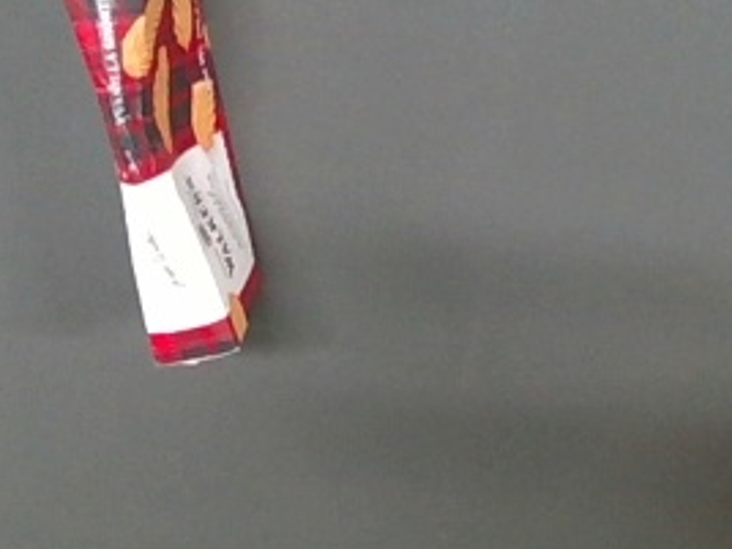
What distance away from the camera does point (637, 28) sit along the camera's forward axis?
553 millimetres

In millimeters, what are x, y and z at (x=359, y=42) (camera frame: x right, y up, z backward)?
(-4, 120, -552)

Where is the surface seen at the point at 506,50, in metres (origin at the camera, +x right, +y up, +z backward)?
(0.072, 0.116, -0.555)

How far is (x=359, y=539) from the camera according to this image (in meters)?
0.641

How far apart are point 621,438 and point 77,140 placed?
35.1 centimetres

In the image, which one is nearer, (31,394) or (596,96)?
(596,96)

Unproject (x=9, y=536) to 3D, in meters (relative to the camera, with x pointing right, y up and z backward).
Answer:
(-0.220, -0.162, -0.638)

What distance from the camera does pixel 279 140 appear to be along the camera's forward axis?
0.566 meters

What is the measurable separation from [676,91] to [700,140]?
30mm

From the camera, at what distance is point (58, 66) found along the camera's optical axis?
55.2 cm

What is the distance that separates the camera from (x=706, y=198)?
580 millimetres

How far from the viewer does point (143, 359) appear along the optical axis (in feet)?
1.979

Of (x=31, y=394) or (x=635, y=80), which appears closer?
(x=635, y=80)

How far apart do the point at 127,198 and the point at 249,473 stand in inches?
8.81

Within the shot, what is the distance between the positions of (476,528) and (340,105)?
267 mm

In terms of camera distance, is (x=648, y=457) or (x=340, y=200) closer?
(x=340, y=200)

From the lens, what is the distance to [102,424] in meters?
0.615

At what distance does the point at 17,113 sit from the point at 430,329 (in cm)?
25.5

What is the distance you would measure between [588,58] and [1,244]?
13.10 inches

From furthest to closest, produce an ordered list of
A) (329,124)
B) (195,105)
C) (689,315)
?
1. (689,315)
2. (329,124)
3. (195,105)

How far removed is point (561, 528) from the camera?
0.640 m

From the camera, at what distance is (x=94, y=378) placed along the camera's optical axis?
1.988 feet

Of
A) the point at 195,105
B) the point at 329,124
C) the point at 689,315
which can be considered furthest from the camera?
the point at 689,315
